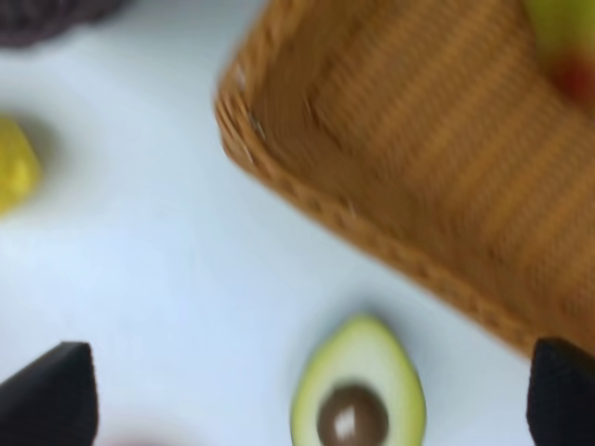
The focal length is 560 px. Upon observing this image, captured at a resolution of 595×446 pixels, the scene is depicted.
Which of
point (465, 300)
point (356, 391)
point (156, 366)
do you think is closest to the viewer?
point (465, 300)

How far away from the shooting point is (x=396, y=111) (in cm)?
27.4

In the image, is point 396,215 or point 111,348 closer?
point 396,215

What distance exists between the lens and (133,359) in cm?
30.0

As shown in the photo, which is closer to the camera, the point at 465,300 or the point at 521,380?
the point at 465,300

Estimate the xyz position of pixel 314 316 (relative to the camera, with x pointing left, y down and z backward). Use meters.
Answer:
(-0.010, 0.048, -0.301)

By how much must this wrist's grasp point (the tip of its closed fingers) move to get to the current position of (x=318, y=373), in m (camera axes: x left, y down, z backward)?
(-0.006, 0.042, -0.158)

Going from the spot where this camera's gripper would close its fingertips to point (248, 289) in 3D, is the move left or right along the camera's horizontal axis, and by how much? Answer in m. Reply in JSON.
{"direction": "left", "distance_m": 0.030}

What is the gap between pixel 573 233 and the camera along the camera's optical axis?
281 mm

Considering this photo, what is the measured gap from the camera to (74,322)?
0.972 feet

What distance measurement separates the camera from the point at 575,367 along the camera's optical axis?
10.2cm

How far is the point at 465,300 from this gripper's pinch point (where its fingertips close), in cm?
13.3

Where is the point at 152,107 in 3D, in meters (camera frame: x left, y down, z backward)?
(0.073, -0.061, -0.286)

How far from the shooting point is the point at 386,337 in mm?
273

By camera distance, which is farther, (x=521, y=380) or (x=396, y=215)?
(x=521, y=380)

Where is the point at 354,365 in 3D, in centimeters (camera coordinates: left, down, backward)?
(-2.8, 6.7, -27.2)

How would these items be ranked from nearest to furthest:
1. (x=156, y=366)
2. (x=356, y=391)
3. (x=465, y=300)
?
(x=465, y=300) → (x=356, y=391) → (x=156, y=366)

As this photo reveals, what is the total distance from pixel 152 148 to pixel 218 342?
0.108 meters

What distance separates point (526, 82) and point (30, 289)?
27.1cm

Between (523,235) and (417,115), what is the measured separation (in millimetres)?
80

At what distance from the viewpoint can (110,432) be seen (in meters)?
0.304

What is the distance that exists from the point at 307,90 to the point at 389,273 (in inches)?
4.18

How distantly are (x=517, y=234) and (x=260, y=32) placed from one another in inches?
6.27

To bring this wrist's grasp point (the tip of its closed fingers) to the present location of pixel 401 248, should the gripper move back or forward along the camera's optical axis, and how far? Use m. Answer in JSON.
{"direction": "forward", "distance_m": 0.111}

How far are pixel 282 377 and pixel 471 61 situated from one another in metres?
0.189

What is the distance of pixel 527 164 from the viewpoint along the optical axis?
0.911 feet

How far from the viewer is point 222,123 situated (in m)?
0.219
